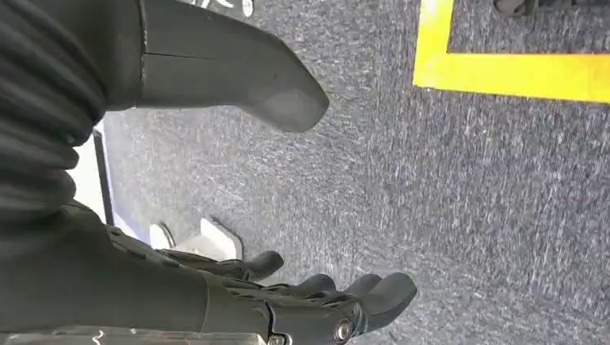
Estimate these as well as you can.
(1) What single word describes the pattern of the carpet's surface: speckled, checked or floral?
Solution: Speckled
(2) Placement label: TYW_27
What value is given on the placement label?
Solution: TYW_27
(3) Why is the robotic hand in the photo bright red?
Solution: It is not red; it is black.
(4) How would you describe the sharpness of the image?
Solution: The image is somewhat soft and lacks fine detail.
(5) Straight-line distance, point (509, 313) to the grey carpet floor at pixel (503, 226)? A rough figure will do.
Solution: 157 mm
